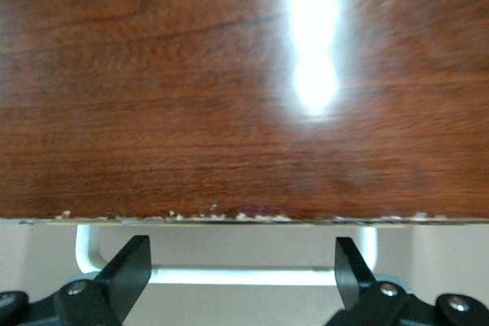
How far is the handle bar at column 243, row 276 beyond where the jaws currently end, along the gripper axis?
6 millimeters.
